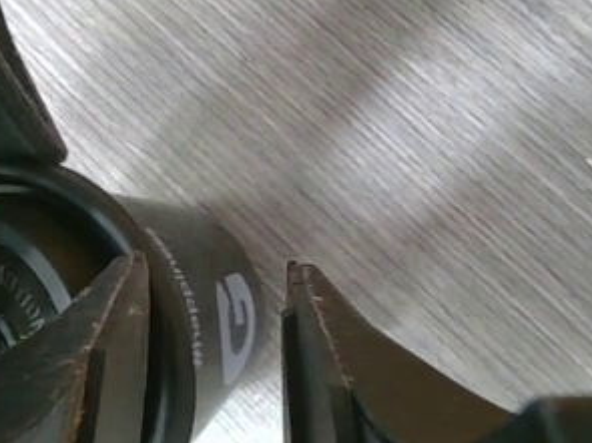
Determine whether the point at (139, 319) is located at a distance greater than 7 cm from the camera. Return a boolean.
true
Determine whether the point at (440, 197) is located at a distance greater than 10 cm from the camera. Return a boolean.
true
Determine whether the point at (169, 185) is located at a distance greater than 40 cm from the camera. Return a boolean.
false
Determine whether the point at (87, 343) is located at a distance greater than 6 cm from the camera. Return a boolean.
true
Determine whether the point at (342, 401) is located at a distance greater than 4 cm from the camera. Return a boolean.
true
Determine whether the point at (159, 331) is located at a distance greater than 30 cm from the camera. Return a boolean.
false
